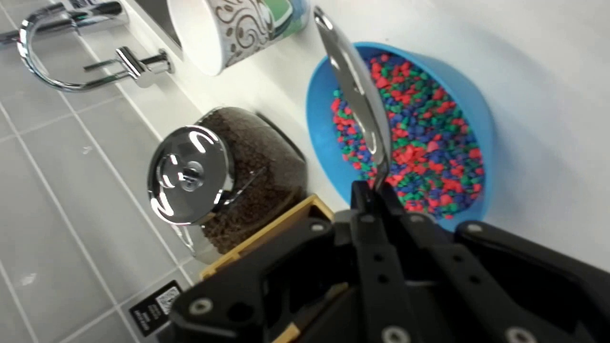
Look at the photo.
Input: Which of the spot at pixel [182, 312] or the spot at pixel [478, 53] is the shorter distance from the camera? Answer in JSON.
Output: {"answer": "spot at pixel [182, 312]"}
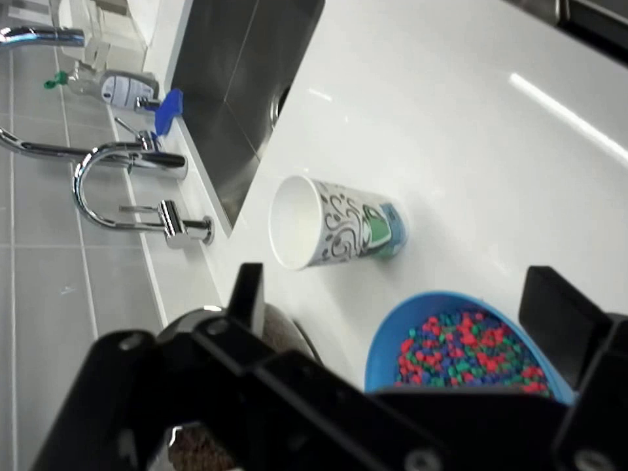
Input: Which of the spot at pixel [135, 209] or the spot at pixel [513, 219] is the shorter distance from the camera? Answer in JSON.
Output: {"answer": "spot at pixel [513, 219]"}
